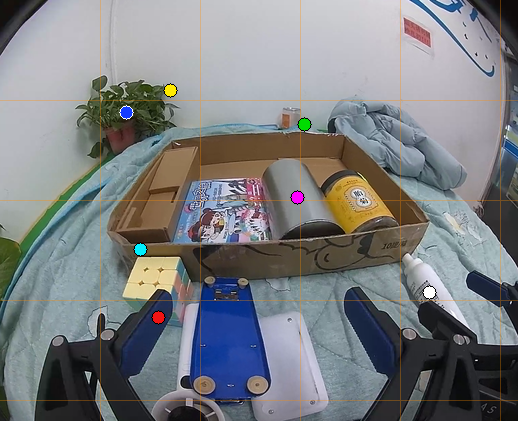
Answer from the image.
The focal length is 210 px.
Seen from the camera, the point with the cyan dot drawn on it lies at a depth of 205 mm.
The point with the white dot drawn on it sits 179 mm from the camera.
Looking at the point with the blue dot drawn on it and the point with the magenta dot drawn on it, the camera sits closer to the point with the magenta dot drawn on it.
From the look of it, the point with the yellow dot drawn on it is 809 mm from the camera.
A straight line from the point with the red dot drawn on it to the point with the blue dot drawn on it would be 810 mm long.
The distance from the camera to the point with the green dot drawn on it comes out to 961 mm.
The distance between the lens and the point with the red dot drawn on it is 82 mm.
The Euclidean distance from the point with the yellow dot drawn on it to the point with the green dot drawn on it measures 679 mm.
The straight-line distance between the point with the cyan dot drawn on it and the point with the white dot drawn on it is 356 mm.
